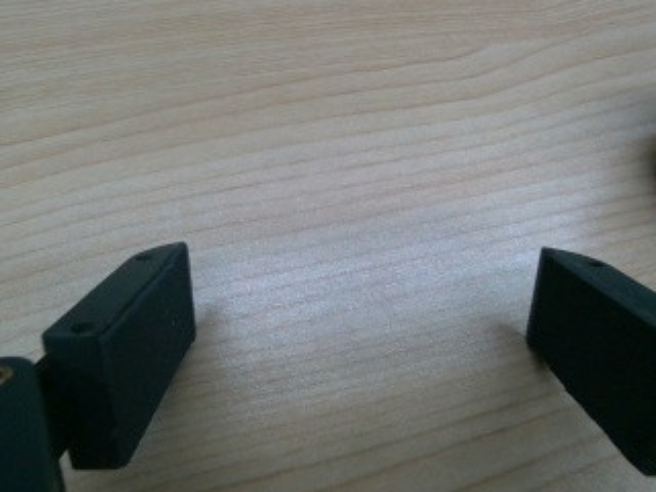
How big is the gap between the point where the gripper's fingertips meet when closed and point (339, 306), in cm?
1.1

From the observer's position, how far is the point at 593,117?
140 millimetres

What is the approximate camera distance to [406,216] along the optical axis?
0.120 metres

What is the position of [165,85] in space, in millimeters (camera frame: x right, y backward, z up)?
(-52, -142, 52)

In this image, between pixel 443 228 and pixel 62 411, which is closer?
pixel 62 411

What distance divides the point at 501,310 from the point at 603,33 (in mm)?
119

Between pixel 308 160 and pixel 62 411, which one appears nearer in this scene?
pixel 62 411

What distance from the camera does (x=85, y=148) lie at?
129 millimetres

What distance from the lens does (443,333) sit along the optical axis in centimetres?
10.5

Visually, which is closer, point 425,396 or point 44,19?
point 425,396

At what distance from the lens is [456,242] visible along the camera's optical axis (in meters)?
0.117

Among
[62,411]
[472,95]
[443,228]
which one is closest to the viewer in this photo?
[62,411]

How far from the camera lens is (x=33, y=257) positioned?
0.111m

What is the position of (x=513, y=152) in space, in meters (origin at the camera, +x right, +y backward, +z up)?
(0.055, -0.132, 0.028)

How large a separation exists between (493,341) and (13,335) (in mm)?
112

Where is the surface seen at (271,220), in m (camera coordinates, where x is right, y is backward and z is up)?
(-0.015, -0.119, 0.007)

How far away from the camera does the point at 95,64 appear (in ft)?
0.478

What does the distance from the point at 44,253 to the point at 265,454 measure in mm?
75

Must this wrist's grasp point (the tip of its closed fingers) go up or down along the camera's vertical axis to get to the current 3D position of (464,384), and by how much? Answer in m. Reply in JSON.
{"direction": "down", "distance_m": 0.023}

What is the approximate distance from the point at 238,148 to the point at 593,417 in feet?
0.349

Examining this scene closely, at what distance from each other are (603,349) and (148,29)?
164 mm

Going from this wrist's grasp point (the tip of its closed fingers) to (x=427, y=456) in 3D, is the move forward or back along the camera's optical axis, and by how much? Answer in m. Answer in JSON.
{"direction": "back", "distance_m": 0.022}

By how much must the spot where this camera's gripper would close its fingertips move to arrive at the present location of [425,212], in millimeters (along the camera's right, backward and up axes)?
(19, -7, 17)

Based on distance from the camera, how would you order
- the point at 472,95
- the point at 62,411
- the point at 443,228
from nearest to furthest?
the point at 62,411 < the point at 443,228 < the point at 472,95

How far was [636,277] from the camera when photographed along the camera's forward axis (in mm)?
113

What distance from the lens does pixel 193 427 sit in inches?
3.67
